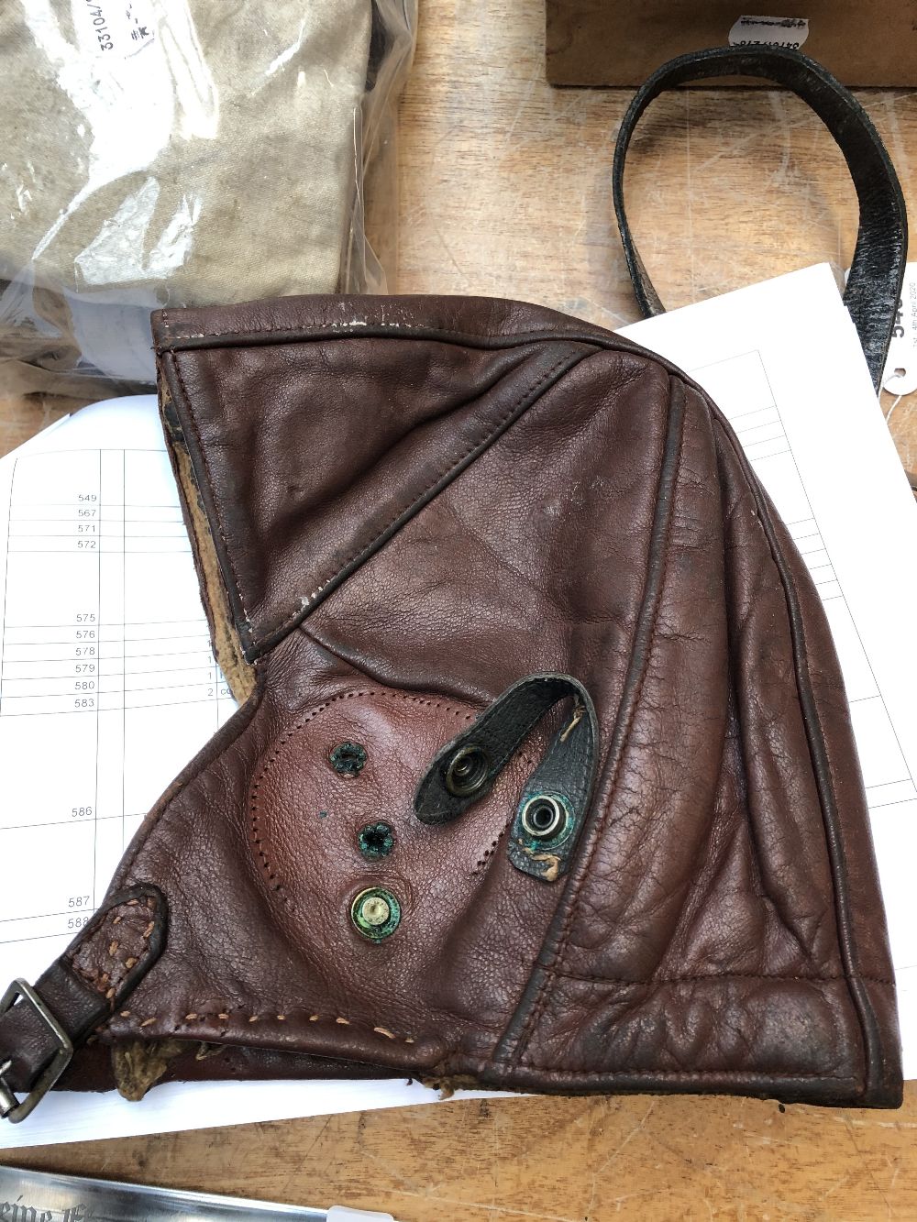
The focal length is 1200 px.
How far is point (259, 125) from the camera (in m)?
0.329
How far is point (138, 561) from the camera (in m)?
0.345
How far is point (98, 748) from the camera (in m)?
0.329
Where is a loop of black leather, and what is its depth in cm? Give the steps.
Location: (856, 151)
Edge pixels: (675, 59), (902, 281)
Size in pixels = sqrt((902 - 675)^2 + (281 - 59)^2) = 318 px
Physical size ≈ 9.6 cm
Depth = focal length * physical size / size in pixels = 1200 * 9.6 / 318 = 36.2 cm
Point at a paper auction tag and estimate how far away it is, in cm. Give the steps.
Location: (769, 32)
Edge pixels: (729, 33), (807, 30)
Size in pixels = sqrt((807 - 729)^2 + (33 - 30)^2) = 78 px
Physical size ≈ 2.4 cm
Depth = focal length * physical size / size in pixels = 1200 * 2.4 / 78 = 36.9 cm
